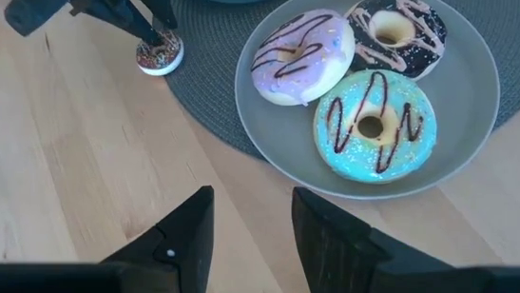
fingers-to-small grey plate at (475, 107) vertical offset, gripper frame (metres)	up 0.008
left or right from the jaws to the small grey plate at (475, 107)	right
